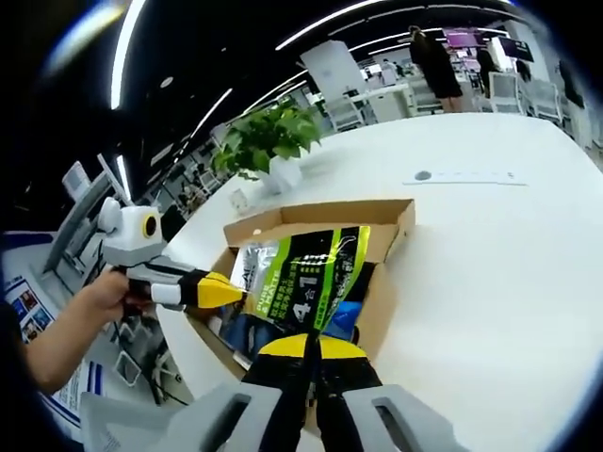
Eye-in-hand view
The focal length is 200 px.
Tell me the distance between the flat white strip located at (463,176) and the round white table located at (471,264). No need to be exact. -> 22 cm
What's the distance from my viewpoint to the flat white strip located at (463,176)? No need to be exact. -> 31 cm
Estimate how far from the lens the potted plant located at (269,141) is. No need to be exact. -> 53 cm
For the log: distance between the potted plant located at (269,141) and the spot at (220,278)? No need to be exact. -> 48 cm
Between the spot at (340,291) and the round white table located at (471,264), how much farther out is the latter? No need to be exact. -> 8 cm
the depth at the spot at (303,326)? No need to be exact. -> 13 cm
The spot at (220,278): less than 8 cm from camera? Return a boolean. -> false
